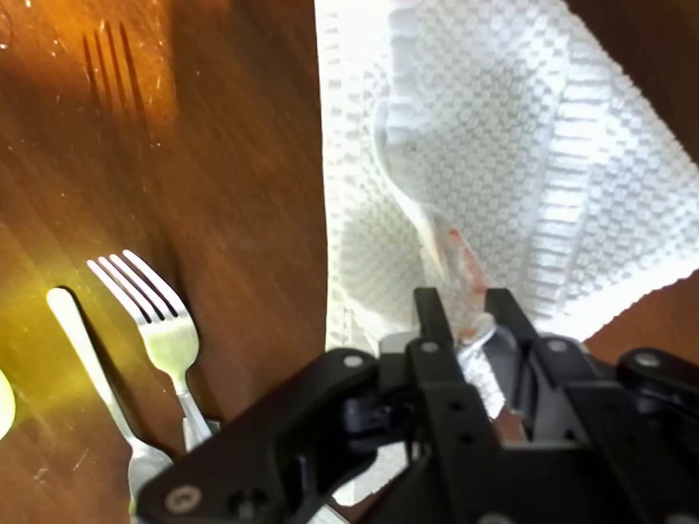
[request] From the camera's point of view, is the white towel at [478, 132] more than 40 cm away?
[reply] No.
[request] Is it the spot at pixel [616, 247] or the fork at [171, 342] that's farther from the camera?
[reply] I'd go with the fork at [171, 342].
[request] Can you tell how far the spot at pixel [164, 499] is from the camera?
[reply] Somewhere near 8.2 cm.
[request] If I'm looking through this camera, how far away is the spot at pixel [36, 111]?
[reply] 23.3 cm.
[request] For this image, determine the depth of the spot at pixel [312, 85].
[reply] 20.9 cm.
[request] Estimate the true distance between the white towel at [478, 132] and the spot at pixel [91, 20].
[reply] Just about 16.0 cm.
